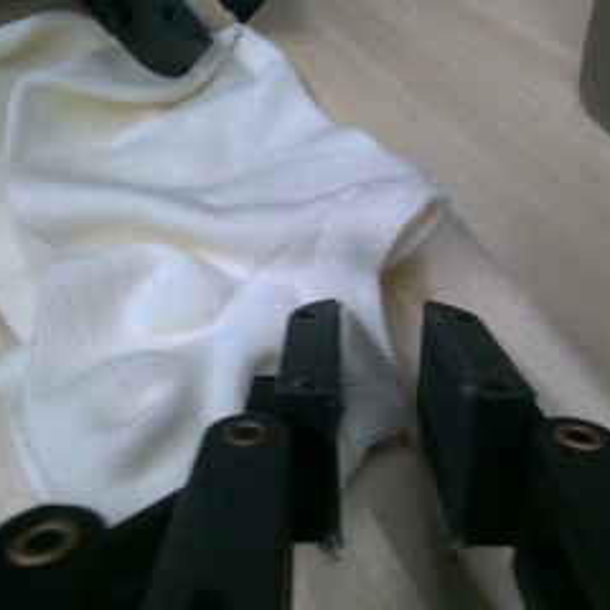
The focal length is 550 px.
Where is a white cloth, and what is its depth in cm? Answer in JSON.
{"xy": [166, 207], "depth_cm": 11.7}
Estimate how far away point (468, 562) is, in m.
0.098
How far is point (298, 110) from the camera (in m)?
0.145
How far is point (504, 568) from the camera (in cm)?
9.7
